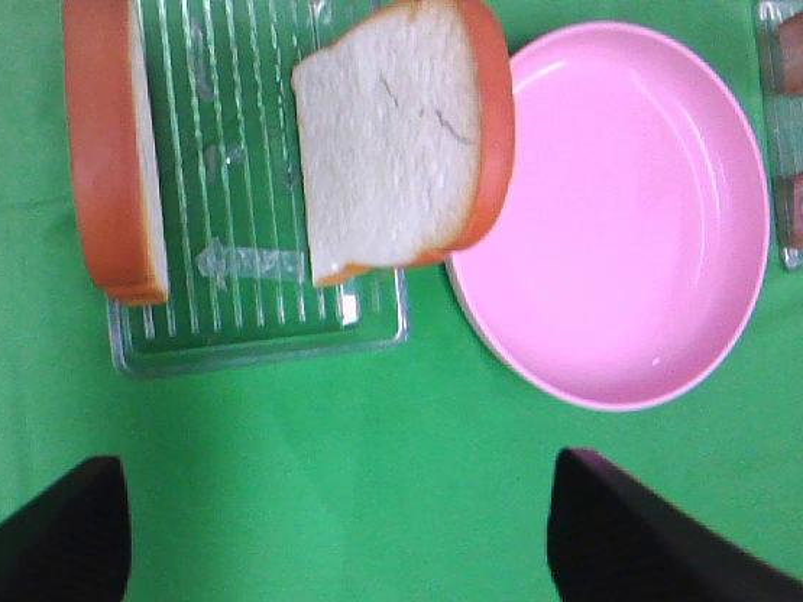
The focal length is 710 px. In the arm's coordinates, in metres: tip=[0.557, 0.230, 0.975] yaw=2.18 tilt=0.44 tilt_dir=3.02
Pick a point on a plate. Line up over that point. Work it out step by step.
Plate: at (611, 285)
Where the gripper would land: (178, 359)
Gap right in the image ≈ 0.251 m
Gap up in the image ≈ 0.040 m
Image right, in the arm's axes = (cos(yaw), sin(yaw)) = (cos(2.18), sin(2.18)) = (-0.572, 0.820)
Image up, in the arm's axes = (-sin(yaw), cos(yaw)) = (-0.820, -0.572)
Move = gap right · image right + gap up · image up = 0.251 · (-0.572, 0.820) + 0.040 · (-0.820, -0.572) = (-0.176, 0.183) m
Target = tip + move = (0.557, 0.230) + (-0.176, 0.183) = (0.381, 0.413) m
Distance to move = √((-0.176)² + 0.183²) = 0.254 m
Already lined up (within 0.02 m)? 0.254 ≥ 0.02, so no
